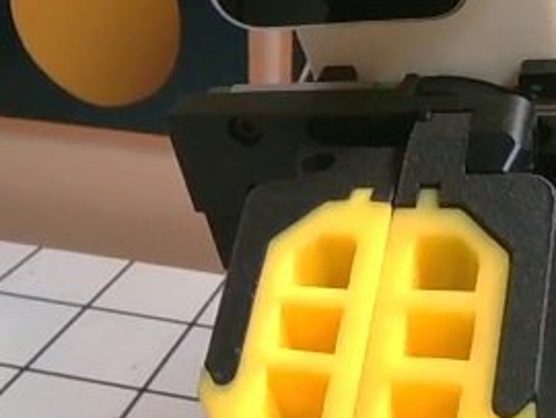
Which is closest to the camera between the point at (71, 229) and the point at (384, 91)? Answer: the point at (384, 91)
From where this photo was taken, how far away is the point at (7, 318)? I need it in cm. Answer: roughly 72.3cm
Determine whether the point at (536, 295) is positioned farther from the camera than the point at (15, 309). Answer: no
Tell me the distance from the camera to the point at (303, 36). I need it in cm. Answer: roughly 16.6cm
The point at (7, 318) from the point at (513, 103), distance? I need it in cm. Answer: roughly 65.4cm
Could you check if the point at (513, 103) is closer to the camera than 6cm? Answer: no
